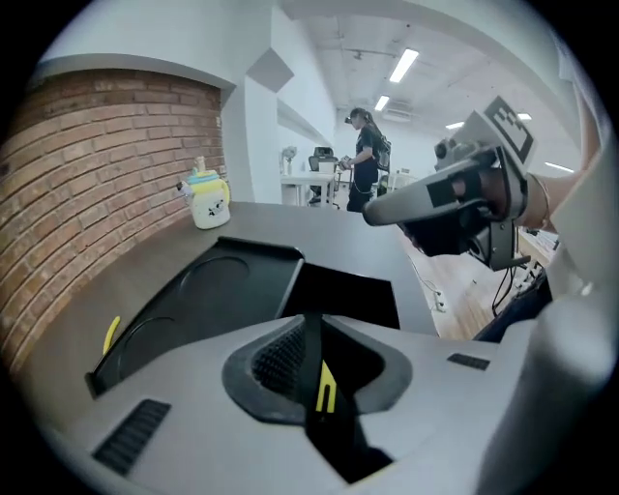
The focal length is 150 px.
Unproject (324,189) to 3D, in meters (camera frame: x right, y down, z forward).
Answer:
(0.150, -0.580, 1.451)

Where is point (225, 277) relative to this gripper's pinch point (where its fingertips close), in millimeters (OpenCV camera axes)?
(-102, -17, 38)

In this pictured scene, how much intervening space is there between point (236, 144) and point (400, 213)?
0.997 metres

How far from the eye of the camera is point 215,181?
0.361 metres

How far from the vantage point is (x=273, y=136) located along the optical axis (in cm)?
94.1

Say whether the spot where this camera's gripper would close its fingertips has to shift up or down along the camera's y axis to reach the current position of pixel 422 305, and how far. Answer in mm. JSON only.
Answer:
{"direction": "down", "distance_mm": 45}

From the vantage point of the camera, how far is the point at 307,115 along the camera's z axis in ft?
5.272

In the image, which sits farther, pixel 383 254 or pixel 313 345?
pixel 383 254

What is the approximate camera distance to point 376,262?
291mm

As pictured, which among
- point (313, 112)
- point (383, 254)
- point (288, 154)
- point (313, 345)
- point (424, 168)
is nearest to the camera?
point (313, 345)

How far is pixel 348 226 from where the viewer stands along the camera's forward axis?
17.00 inches

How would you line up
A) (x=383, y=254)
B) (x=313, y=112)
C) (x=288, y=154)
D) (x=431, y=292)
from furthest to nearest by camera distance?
(x=313, y=112) → (x=288, y=154) → (x=431, y=292) → (x=383, y=254)

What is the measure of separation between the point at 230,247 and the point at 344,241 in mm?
261

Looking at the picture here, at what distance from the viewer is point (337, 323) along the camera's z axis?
0.088 m

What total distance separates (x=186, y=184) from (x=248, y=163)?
0.586 metres

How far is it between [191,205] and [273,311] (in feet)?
1.385

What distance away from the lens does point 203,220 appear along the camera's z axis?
0.373 metres

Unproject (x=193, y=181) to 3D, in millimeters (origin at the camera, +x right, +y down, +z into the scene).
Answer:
(-320, -178, 320)

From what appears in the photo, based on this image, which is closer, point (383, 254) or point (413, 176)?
point (383, 254)

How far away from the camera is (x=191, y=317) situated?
102 mm

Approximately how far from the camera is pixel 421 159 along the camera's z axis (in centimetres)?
426.5

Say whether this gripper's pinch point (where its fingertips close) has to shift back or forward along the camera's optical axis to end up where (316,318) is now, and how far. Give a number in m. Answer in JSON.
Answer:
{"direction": "forward", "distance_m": 0.075}

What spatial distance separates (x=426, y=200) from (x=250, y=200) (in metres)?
0.993

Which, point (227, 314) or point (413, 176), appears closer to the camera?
point (227, 314)

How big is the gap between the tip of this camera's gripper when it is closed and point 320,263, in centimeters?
17.7

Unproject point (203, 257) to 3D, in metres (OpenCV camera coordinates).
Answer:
(-0.142, 0.016, 0.169)

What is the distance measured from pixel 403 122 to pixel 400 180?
2.190 meters
